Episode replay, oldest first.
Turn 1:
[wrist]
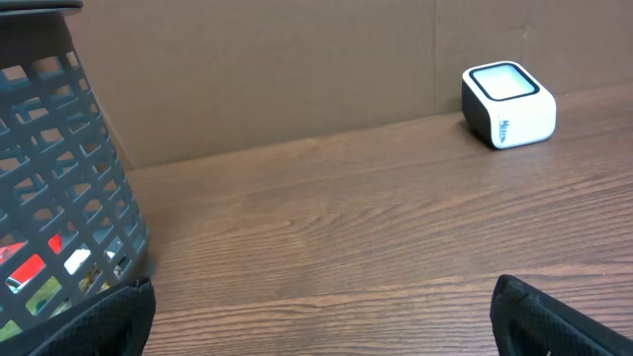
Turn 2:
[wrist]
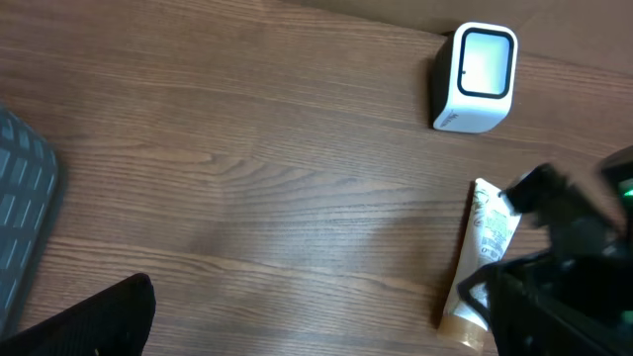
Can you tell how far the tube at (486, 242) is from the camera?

41.6 centimeters.

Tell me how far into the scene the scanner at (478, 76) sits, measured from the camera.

40.7 centimeters.

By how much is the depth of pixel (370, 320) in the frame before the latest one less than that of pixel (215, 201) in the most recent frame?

12.5 centimeters.

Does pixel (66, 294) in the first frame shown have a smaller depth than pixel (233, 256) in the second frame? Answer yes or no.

Yes.

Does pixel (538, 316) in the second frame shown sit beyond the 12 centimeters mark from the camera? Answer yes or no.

No.

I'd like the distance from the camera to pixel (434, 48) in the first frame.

54.9 centimeters.

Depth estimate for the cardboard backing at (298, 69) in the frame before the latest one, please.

58.1 centimeters.

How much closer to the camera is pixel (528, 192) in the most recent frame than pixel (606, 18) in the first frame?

25.9 centimeters.

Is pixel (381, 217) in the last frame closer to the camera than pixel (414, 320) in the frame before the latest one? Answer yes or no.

No.

